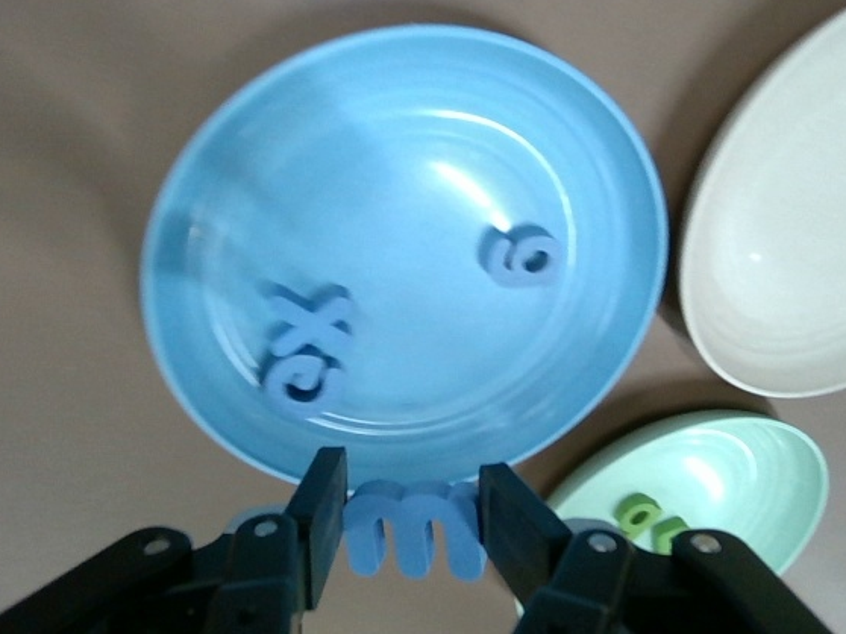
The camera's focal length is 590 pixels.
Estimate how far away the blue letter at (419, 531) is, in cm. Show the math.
Actual size ≈ 3.5 cm
Endpoints: (344, 530), (478, 532)
Size in pixels = √((478 - 344)² + (532 - 530)²) = 134 px
Depth = focal length × actual size / size in pixels = 590 × 3.5 / 134 = 15.4 cm
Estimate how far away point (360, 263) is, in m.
0.230
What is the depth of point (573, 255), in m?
0.252
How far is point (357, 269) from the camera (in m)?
0.231
